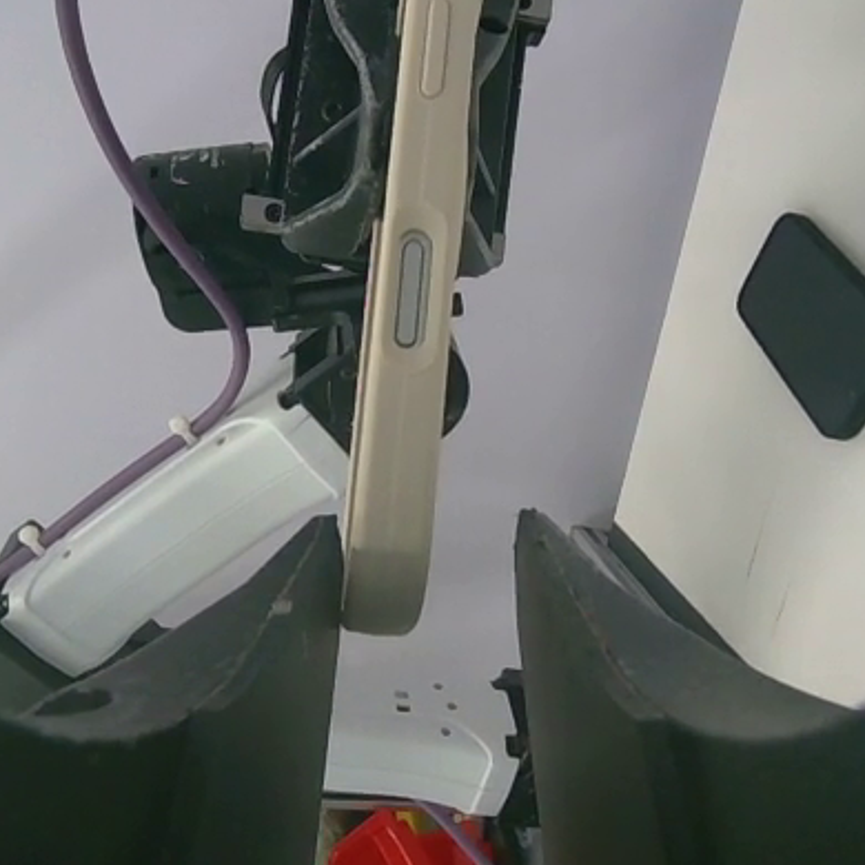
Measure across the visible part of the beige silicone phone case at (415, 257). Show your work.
Real size ≈ 1.3 cm
Edges: (373, 253), (455, 262)
Size in pixels = √((455 - 373)² + (262 - 253)²) = 82 px
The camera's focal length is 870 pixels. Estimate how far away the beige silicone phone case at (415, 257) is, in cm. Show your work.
Distance = focal length · real size / size in pixels = 870 · 1.3 / 82 = 13.8 cm
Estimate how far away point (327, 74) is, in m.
0.250
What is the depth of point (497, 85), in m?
0.259
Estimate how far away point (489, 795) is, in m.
0.489
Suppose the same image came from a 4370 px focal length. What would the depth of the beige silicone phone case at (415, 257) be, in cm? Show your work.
Distance = focal length · real size / size in pixels = 4370 · 1.3 / 82 = 69.3 cm
